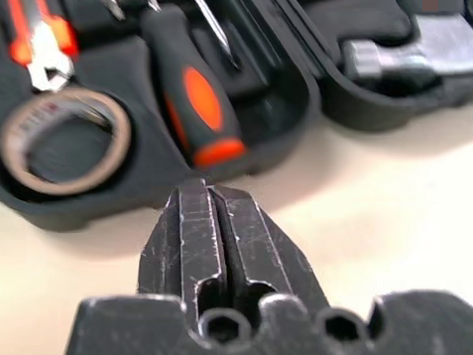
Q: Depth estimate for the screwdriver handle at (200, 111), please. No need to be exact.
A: About 16 cm
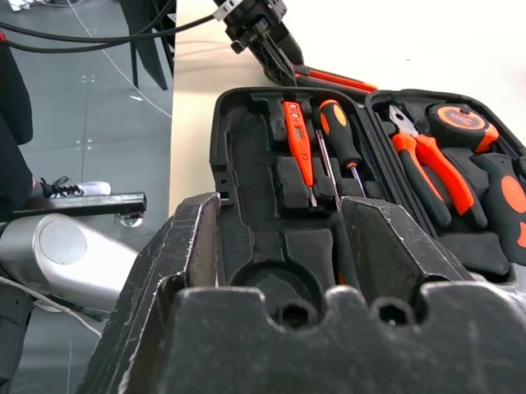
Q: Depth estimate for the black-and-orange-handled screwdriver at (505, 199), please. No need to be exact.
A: About 26 cm
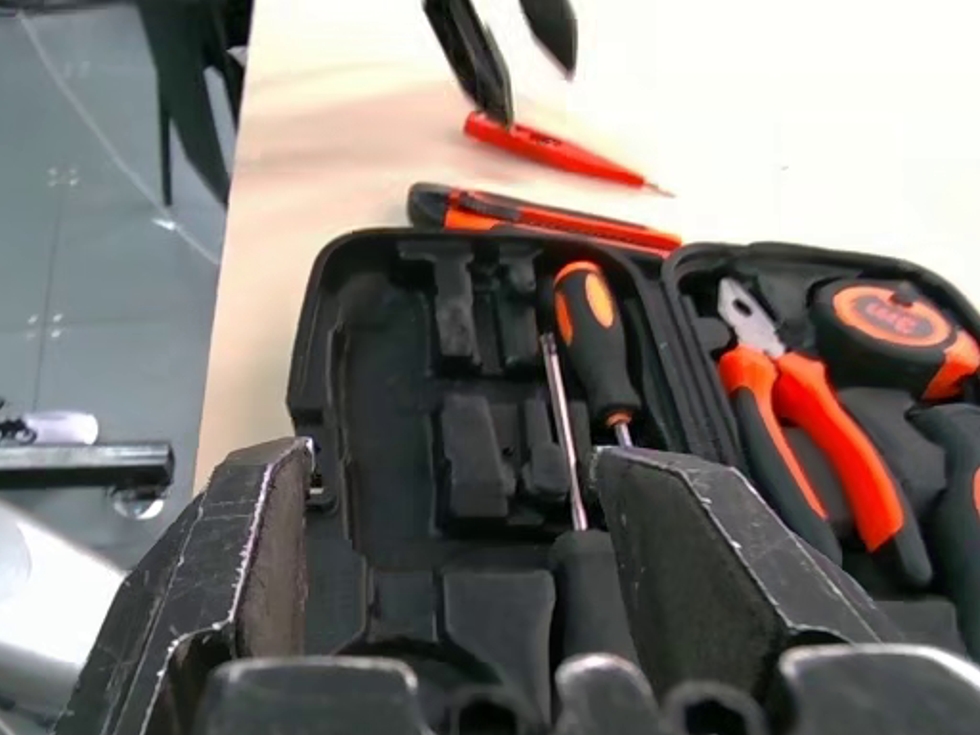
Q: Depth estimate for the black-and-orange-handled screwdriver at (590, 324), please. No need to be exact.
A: About 30 cm
